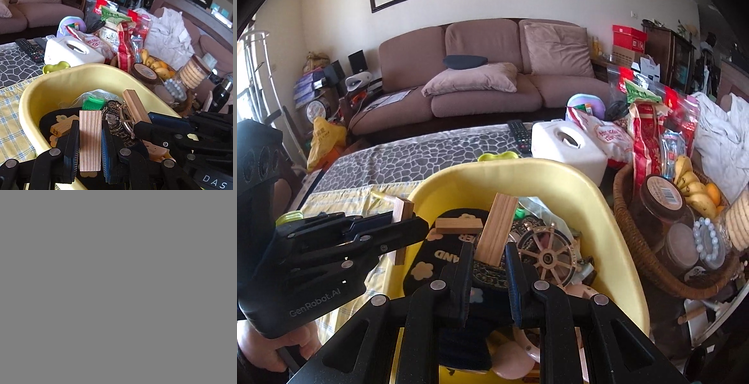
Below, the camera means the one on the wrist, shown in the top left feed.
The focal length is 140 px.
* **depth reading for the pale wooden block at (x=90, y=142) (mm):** 106
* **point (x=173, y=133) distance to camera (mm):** 119
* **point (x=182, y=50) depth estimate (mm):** 1312
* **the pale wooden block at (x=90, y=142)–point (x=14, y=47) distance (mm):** 544
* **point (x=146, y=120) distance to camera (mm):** 152
